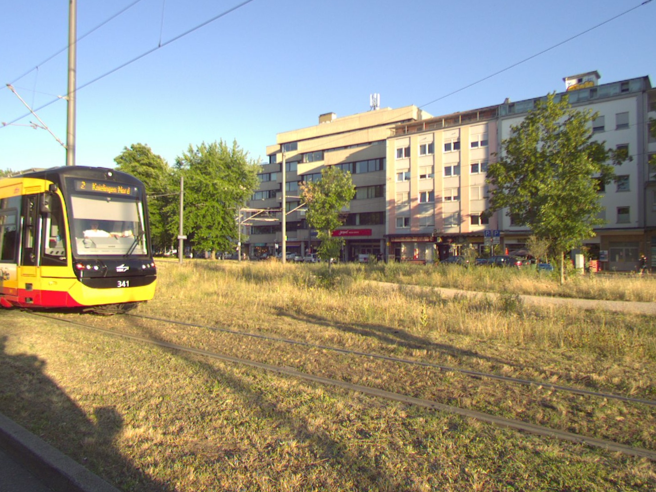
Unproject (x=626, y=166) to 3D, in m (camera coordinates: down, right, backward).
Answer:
(-7.38, 28.30, -45.94)

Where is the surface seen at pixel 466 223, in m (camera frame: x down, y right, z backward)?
(-2.62, 16.10, -55.30)

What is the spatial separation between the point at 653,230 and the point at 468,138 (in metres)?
20.3

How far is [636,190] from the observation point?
45.5 m

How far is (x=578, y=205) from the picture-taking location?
17.3m

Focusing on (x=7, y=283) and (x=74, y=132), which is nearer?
(x=7, y=283)

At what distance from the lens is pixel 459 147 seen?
55.9 meters

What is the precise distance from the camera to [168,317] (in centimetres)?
1070

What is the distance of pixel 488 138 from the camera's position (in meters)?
53.9

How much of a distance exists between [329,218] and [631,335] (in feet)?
33.6

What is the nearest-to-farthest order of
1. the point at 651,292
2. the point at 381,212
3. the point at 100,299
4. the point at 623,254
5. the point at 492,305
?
the point at 100,299 → the point at 492,305 → the point at 651,292 → the point at 623,254 → the point at 381,212

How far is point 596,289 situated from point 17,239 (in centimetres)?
1692

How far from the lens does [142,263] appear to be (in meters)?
11.0

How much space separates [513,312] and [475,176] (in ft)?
152

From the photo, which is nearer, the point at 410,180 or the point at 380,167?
the point at 410,180

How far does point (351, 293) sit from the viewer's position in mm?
15651

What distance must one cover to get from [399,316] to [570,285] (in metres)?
9.49

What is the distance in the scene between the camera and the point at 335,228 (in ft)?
58.7

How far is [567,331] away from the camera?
9.57 meters

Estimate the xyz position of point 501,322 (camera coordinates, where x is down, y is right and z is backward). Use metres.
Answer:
(1.53, 3.59, -9.93)

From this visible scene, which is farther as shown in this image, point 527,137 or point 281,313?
point 527,137

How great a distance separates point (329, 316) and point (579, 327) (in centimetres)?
505

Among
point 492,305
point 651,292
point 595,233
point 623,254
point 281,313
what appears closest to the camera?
point 281,313
